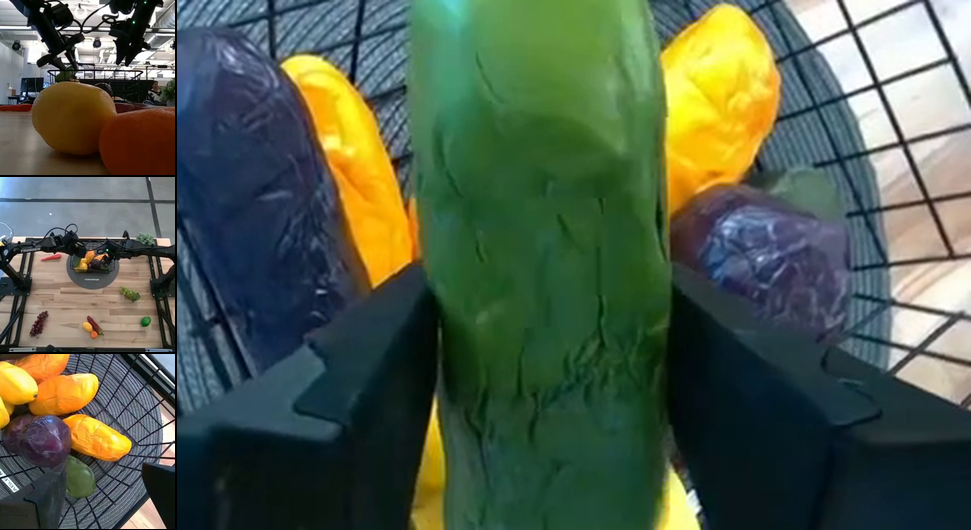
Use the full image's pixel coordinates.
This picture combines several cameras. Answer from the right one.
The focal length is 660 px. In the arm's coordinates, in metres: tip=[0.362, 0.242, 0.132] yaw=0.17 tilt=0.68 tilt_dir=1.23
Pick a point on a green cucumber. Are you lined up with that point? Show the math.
Green cucumber: at (542, 194)
Where the gripper would land, going straight down: (558, 294)
Gap right in the image ≈ -0.015 m
Gap up in the image ≈ 0.011 m
Image right, in the arm's axes = (cos(yaw), sin(yaw)) = (cos(0.17), sin(0.17)) = (0.986, 0.169)
Image up, in the arm's axes = (-sin(yaw), cos(yaw)) = (-0.169, 0.986)
Move = gap right · image right + gap up · image up = -0.015 · (0.986, 0.169) + 0.011 · (-0.169, 0.986) = (-0.017, 0.008) m
New position = tip + move = (0.362, 0.242) + (-0.017, 0.008) = (0.345, 0.250) m
Distance to move = √((-0.017)² + 0.008²) = 0.019 m
Lined up (within 0.02 m)? 0.019 < 0.02, so yes
